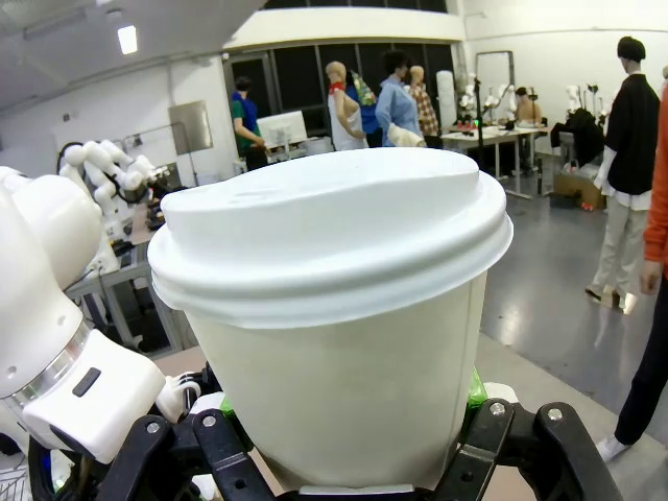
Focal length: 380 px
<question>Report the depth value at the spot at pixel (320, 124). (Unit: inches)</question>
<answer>263.2</answer>
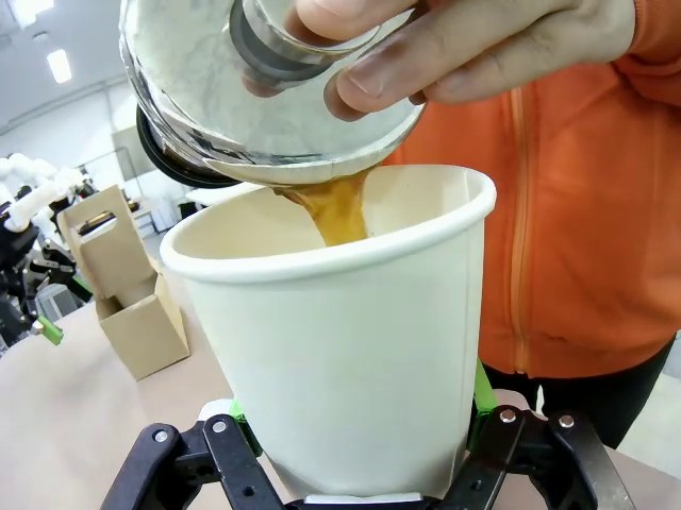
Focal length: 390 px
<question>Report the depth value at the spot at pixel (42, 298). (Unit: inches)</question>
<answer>63.4</answer>
